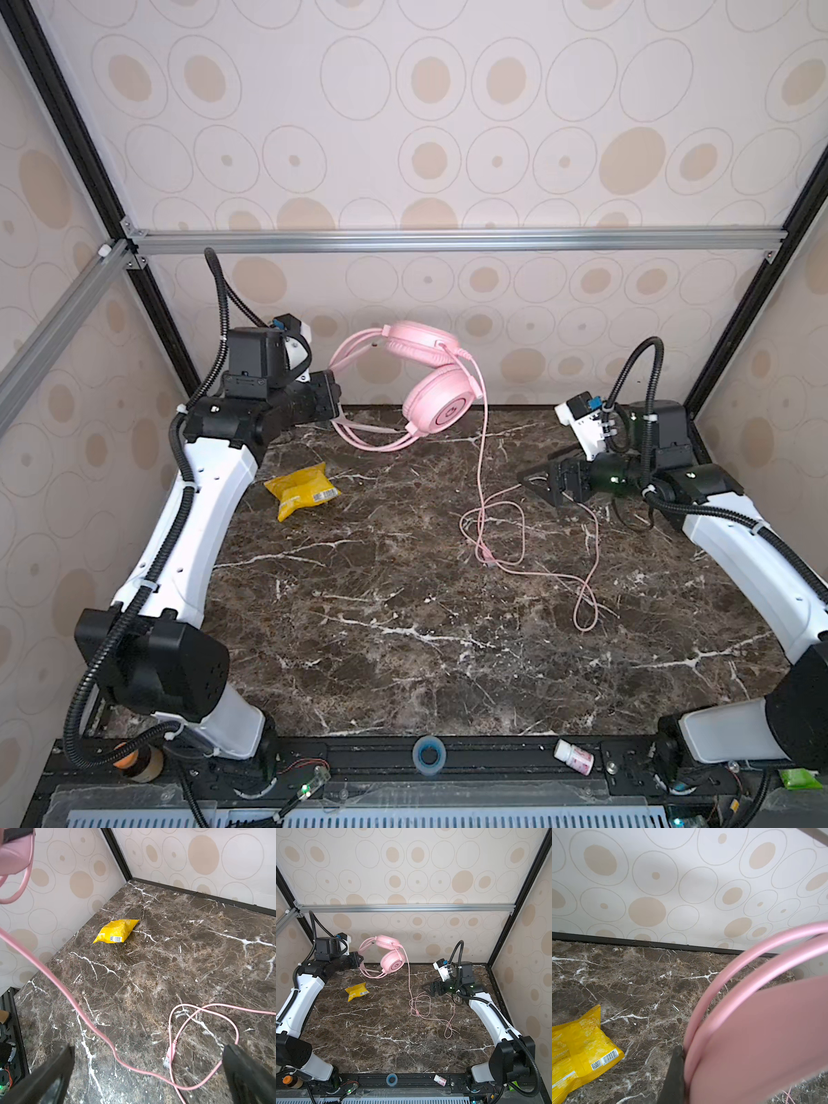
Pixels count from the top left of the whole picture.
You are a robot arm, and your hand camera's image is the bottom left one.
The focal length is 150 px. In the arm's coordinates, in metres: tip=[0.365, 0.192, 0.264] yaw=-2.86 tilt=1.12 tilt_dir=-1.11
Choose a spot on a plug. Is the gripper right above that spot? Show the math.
Plug: at (167, 1058)
Where the gripper would land: (195, 1071)
Gap right in the image ~ -0.052 m
Gap up in the image ~ 0.021 m
Image right, in the arm's axes = (cos(yaw), sin(yaw)) = (cos(-2.86), sin(-2.86)) = (-0.961, -0.278)
Image up, in the arm's axes = (-sin(yaw), cos(yaw)) = (0.278, -0.961)
Move = gap right * image right + gap up * image up = -0.052 * (-0.961, -0.278) + 0.021 * (0.278, -0.961) = (0.056, -0.006) m
New position = tip + move = (0.365, 0.192) + (0.056, -0.006) = (0.421, 0.186) m
Length of the move = sqrt(0.056**2 + (-0.006)**2) = 0.056 m
Lined up (within 0.02 m)? 0.056 >= 0.02, so no
